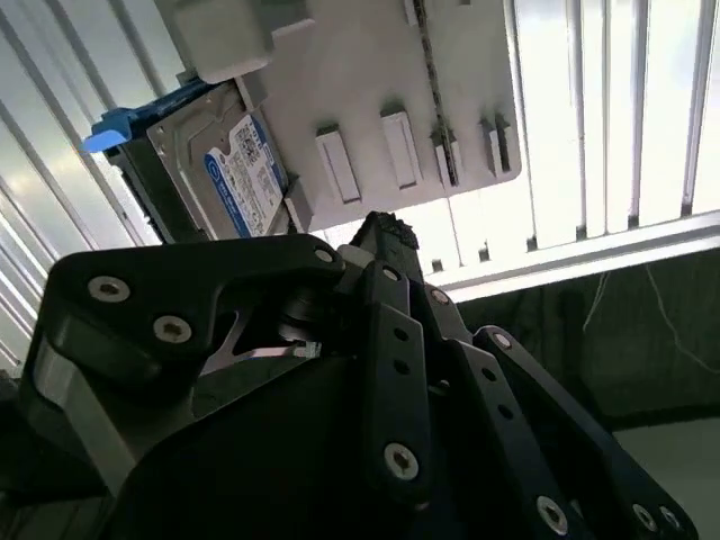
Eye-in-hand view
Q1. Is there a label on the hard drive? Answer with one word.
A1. Yes

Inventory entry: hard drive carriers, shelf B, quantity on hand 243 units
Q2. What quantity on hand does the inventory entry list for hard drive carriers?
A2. 243 units

Q3. The fixture at column 371, row 79 and the disk at column 231, row 169: distance?
A3. 12.1 centimeters

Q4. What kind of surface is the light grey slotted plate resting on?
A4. A ridged, shiny metallic surface

Q5. depth of the fixture at column 371, row 79 relative to the disk at column 231, row 169, how much more
A5. 5.9 centimeters

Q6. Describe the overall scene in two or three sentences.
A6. A black robotic gripper with several bolted links reaches toward a light grey fixture with raised slots. A hard drive with a white and blue label, in a carrier with a blue end, sits at the left of the fixture. Behind them is a bright ridged metallic surface, with a darker area at the lower right.

